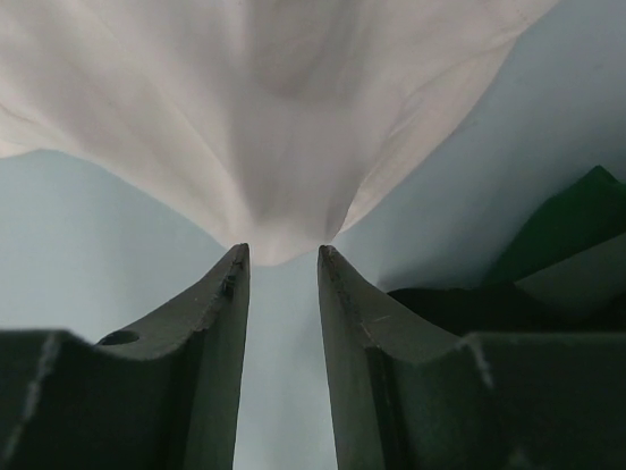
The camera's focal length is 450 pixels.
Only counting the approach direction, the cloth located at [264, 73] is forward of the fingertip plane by 4cm.
